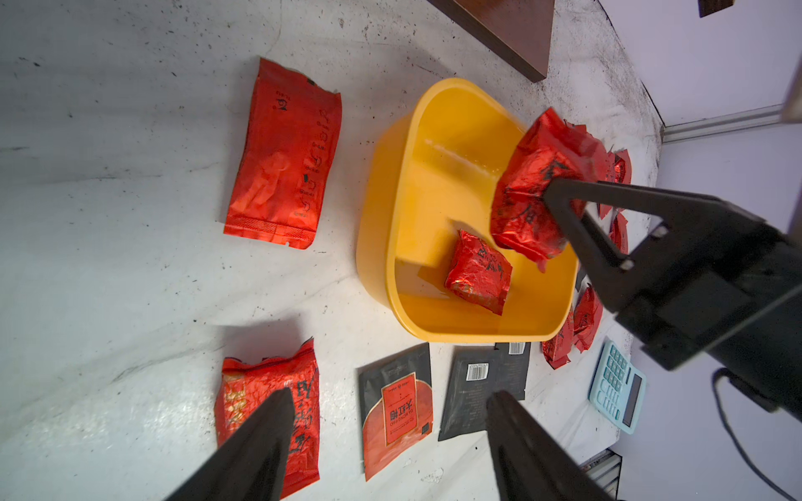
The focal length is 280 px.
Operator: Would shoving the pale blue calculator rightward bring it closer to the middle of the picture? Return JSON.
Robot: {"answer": "no"}
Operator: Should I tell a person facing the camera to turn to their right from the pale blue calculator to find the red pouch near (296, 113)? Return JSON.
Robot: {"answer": "yes"}
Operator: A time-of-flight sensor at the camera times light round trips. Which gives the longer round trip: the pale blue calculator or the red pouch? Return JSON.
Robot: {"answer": "the pale blue calculator"}
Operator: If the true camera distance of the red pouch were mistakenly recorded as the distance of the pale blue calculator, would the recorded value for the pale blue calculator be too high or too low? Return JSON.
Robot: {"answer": "too low"}
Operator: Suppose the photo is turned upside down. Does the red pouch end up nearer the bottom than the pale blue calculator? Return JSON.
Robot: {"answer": "yes"}
